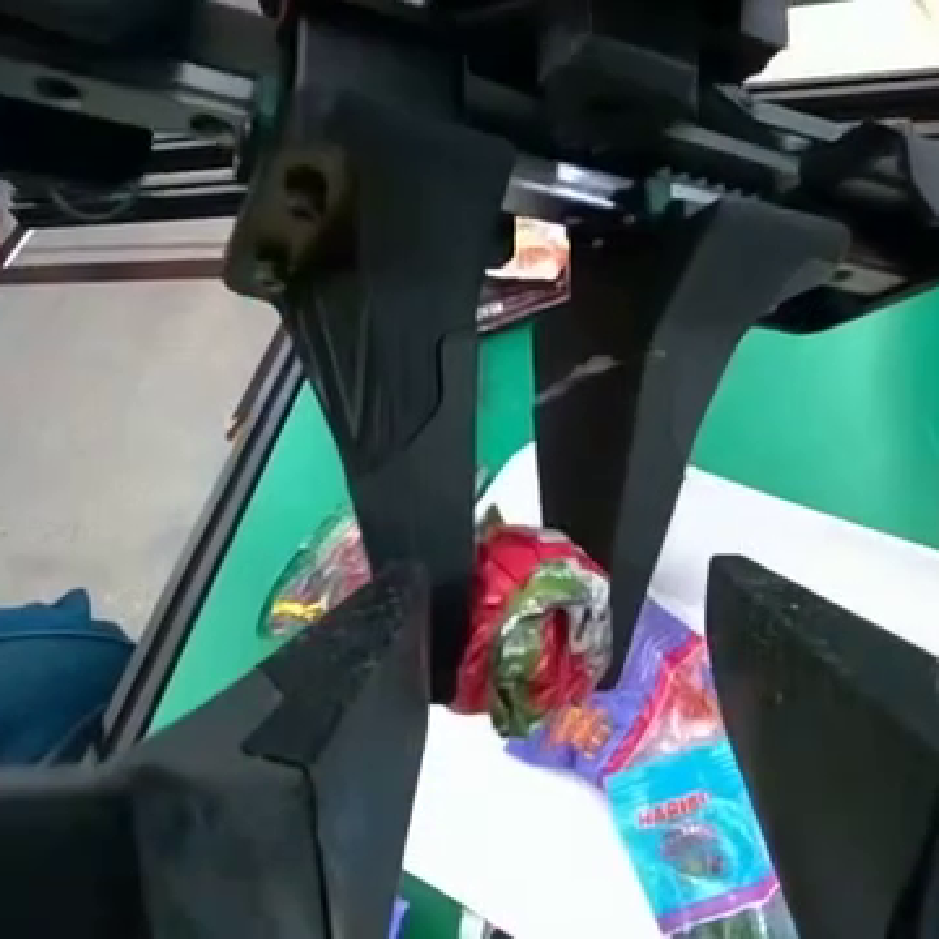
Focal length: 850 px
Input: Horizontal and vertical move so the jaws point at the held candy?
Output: left: 0.1 inches / down: 0.2 inches
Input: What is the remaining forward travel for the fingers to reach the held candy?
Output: 0.2 inches
